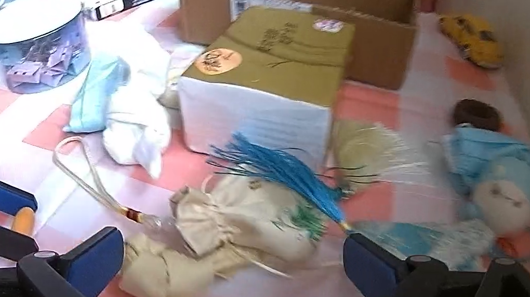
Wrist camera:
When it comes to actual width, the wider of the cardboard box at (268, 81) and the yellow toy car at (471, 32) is the cardboard box.
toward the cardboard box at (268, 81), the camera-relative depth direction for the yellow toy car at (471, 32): closer
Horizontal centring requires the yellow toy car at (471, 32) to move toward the left.
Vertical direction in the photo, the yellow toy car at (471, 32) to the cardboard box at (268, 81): down.
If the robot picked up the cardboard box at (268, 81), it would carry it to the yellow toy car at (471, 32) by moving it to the right in the frame.
